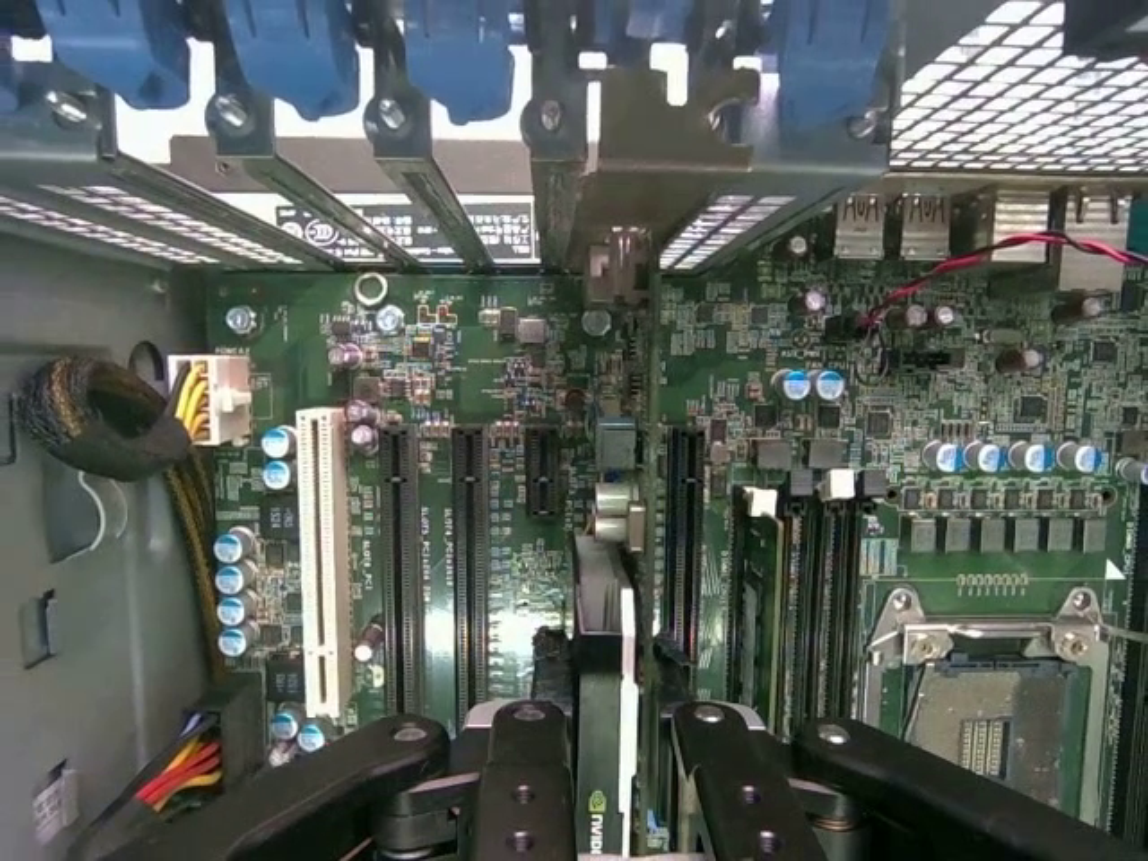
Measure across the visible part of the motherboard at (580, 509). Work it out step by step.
Real span ≈ 27.3 cm
Edges: (218, 482), (1134, 552)
Span in the image = sqrt((1134 - 218)^2 + (552 - 482)^2) = 919 px
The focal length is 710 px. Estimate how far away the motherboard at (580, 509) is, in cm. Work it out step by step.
Distance = focal length * real span / span in the image = 710 * 27.3 / 919 = 21.1 cm
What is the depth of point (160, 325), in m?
0.19
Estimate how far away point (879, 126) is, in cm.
9.1
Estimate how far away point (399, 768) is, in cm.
8.9
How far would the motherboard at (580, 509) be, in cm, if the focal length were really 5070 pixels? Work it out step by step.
Distance = focal length * real span / span in the image = 5070 * 27.3 / 919 = 150.6 cm
